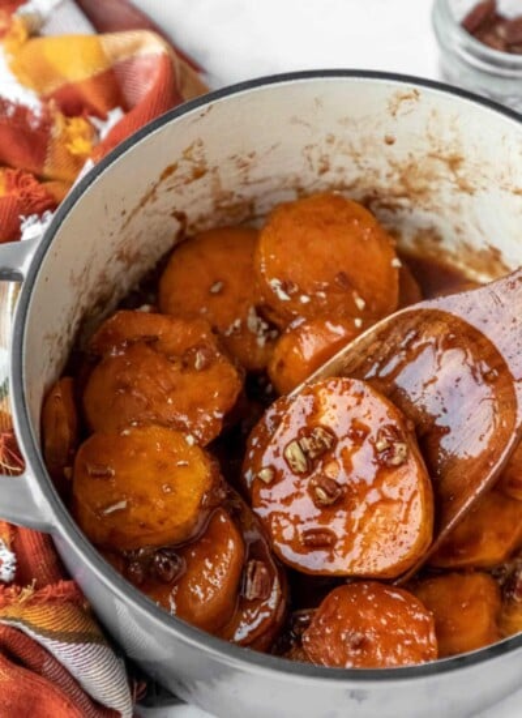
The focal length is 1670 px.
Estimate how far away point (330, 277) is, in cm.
55.6
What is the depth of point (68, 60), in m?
0.61
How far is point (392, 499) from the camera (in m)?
0.50
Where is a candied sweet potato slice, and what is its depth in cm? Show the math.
Position in the image: (339, 481)
Edges: (290, 400), (397, 575)
Size in pixels = √((397 − 290)² + (575 − 400)²) = 205 px
Actual size ≈ 6.2 cm
Depth = focal length × actual size / size in pixels = 1670 × 6.2 / 205 = 50.5 cm
